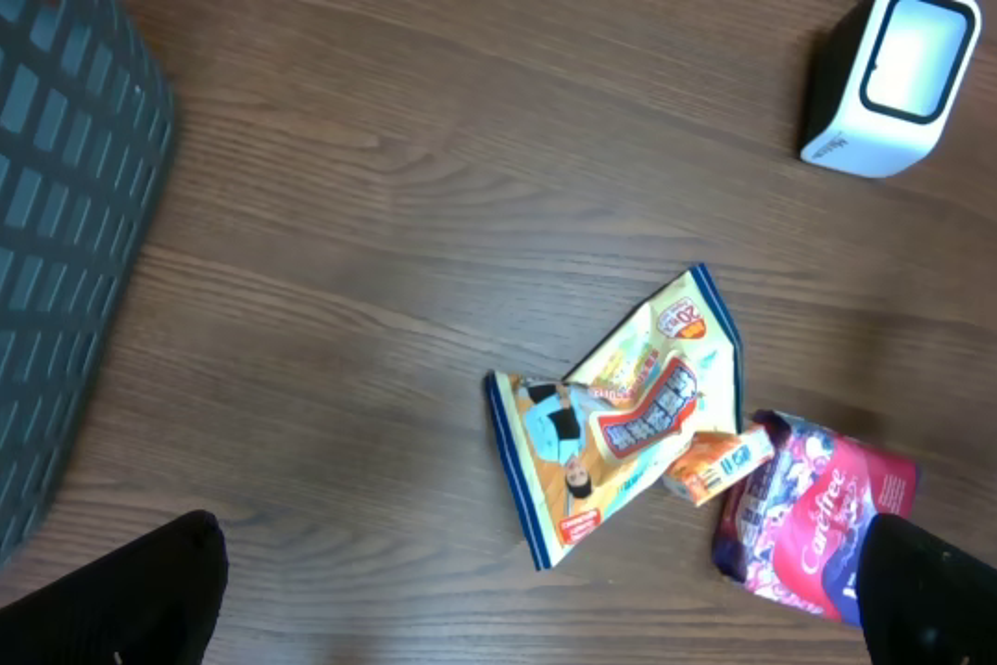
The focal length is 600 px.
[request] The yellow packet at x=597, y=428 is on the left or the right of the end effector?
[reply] right
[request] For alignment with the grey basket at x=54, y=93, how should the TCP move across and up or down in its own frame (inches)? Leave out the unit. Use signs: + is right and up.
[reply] [-8.6, 2.0]
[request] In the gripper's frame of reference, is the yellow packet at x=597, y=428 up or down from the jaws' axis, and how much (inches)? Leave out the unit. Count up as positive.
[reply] -6.8
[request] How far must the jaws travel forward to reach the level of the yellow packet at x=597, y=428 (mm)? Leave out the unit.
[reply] 278
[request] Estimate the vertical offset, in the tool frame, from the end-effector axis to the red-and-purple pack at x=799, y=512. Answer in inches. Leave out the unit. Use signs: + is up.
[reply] -9.3
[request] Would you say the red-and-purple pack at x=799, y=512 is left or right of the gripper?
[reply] right
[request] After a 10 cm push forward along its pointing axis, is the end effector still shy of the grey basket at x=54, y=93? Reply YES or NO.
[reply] YES.
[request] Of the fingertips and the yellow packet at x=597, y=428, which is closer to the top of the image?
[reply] The yellow packet at x=597, y=428.
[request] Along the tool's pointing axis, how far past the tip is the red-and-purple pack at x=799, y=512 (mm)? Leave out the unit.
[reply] 265
